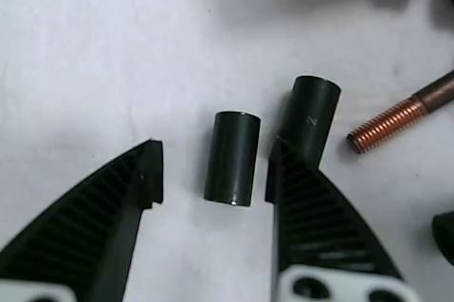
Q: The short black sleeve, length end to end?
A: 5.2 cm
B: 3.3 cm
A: B
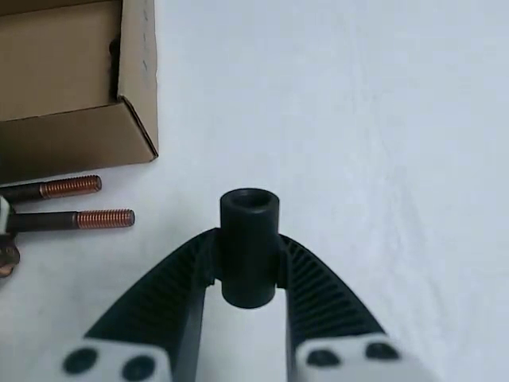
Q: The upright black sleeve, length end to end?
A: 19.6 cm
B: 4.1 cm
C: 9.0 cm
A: B
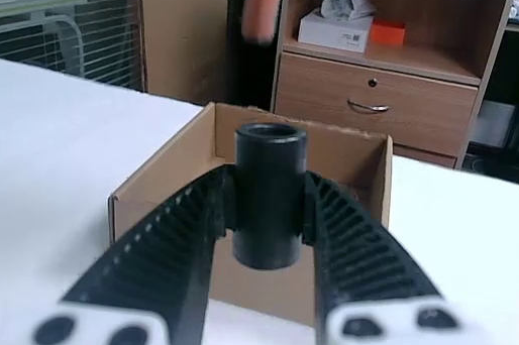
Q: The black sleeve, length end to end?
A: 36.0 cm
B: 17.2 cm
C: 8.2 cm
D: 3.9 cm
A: D
